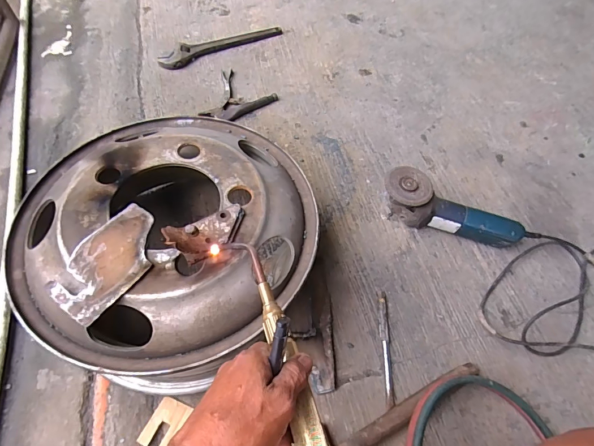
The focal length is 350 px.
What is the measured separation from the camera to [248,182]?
0.524 metres

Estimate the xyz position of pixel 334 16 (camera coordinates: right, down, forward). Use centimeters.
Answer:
(12.7, -69.6, 117.5)

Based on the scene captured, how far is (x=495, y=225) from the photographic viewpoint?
687 millimetres

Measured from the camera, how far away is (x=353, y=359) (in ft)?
1.986

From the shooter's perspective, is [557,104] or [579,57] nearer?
[557,104]

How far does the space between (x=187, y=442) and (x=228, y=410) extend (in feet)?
0.104

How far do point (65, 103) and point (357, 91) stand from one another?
77.3 cm

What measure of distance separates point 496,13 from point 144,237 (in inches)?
55.81

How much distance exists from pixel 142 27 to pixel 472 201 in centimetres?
110.0

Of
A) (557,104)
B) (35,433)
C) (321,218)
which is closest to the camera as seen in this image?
(35,433)

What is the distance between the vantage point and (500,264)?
2.338 ft

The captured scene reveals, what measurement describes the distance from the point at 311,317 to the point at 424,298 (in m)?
0.222

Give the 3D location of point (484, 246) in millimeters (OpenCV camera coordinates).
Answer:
(393, 49, 733)

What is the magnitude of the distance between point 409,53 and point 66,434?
4.030 feet

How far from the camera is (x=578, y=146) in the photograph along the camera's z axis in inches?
35.73

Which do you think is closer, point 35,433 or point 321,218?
point 35,433

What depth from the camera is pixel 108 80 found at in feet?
3.050

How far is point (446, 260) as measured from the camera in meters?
0.711

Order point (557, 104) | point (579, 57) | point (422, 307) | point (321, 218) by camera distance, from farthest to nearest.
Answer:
point (579, 57), point (557, 104), point (321, 218), point (422, 307)

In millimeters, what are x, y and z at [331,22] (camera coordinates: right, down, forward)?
(113, -664, 1157)

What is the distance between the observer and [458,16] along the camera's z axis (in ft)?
3.967

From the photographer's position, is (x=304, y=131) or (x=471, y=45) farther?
(x=471, y=45)

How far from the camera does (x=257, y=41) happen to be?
1081mm
